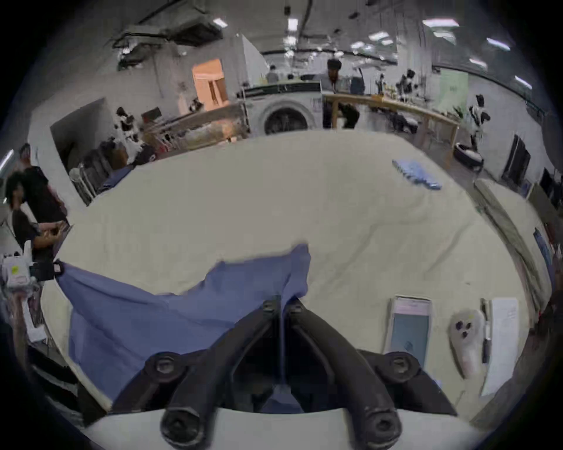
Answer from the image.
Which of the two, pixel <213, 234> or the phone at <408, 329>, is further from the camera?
Pixel <213, 234>
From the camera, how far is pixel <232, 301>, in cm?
About 17.1 cm
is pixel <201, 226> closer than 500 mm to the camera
Yes
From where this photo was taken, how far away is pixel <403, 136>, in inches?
About 99.7 in
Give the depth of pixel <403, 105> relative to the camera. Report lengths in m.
About 0.940 m
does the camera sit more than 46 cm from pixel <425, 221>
No
